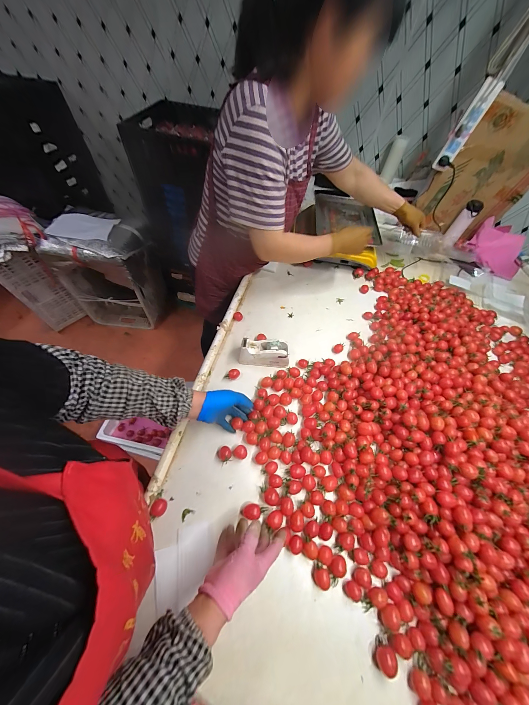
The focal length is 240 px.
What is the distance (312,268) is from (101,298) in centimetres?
130.6

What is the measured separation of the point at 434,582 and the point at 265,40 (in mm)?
1152

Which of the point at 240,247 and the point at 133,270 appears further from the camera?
the point at 133,270

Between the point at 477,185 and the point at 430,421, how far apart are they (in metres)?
1.005

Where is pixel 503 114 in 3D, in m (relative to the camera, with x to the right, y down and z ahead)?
(0.769, -0.765, 0.768)

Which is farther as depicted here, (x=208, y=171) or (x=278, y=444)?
(x=208, y=171)

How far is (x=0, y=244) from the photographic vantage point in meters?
1.077

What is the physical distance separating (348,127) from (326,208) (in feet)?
1.298

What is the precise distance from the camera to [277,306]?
0.830 meters

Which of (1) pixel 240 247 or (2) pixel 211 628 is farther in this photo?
(1) pixel 240 247

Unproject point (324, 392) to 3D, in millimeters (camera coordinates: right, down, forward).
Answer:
(165, 112, 663)

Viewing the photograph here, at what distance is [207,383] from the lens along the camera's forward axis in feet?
2.148

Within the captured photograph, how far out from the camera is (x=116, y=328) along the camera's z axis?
1.706 meters

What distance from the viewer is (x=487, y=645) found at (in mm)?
383

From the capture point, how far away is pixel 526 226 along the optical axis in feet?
3.300

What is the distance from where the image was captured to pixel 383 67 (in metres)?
0.919

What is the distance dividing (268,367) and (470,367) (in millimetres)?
583

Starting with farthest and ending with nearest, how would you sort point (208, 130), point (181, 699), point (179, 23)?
point (208, 130) > point (179, 23) > point (181, 699)

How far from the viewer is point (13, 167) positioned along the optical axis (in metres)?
1.213

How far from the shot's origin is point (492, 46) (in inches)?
33.82

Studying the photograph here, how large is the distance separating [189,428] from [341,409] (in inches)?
15.31

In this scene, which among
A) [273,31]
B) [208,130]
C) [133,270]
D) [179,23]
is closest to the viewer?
[273,31]

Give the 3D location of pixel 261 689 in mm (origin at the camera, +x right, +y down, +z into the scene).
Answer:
(-6, 542, 385)
